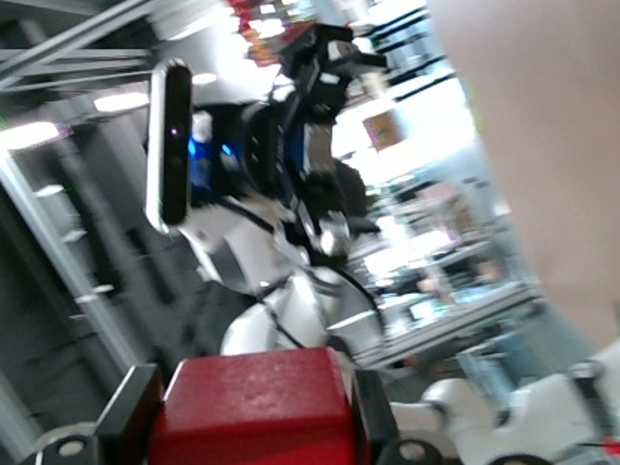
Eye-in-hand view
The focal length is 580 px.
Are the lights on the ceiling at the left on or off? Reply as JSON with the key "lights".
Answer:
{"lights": "on"}
Find the distance between the spot at x=358, y=54 and the camera. In cm, please. Leave out the unit.
Answer:
33.5
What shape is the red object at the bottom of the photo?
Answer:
It is a rectangular block.
Determine whether the spot at x=356, y=295 is positioned farther from the camera than the spot at x=182, y=432.
Answer:
Yes.
Along the viewing direction, how far away is the red block at x=251, y=440, in cm? Leave out the unit.
Answer:
13.8
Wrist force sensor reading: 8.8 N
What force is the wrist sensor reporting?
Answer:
The wrist sensor is reporting a force of 8.8 N.
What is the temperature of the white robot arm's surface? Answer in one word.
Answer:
Unknown
Please report the distance between the lens and the spot at x=513, y=116. In cm, please. Leave out the unit.
Answer:
118.2
